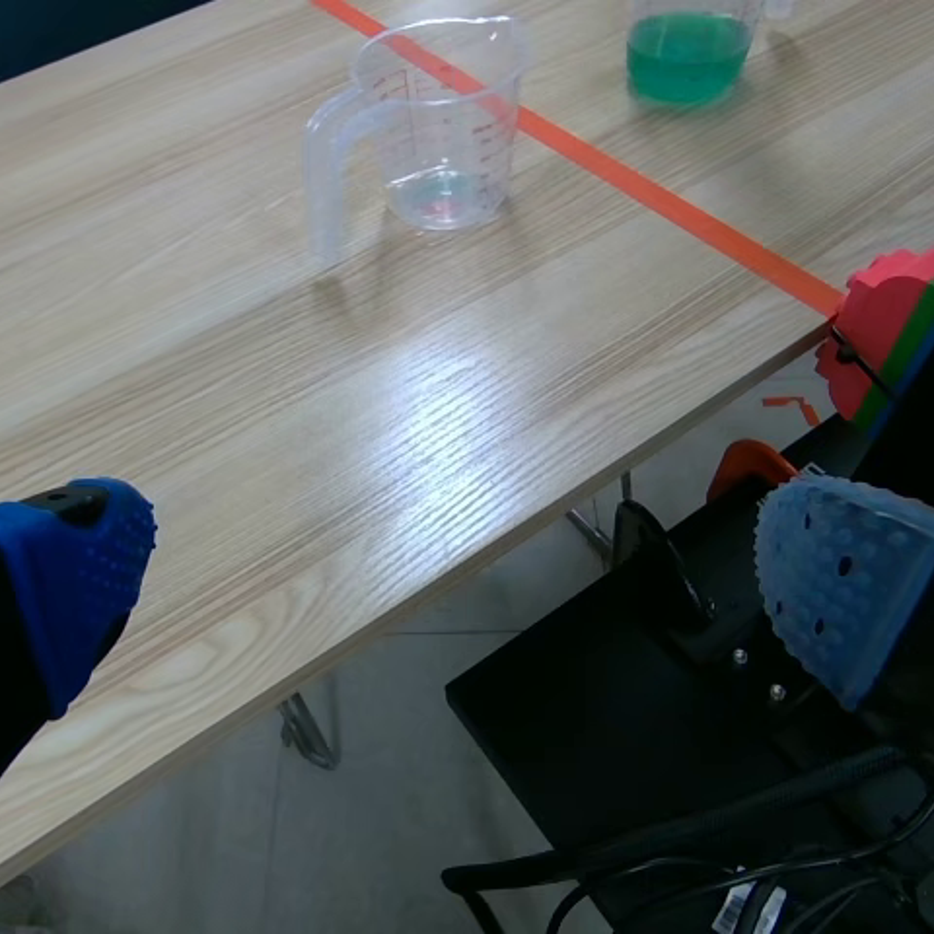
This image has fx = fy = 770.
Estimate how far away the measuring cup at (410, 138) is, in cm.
41.1
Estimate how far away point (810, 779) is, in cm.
41.9
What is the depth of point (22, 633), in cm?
8.8
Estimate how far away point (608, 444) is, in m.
0.346
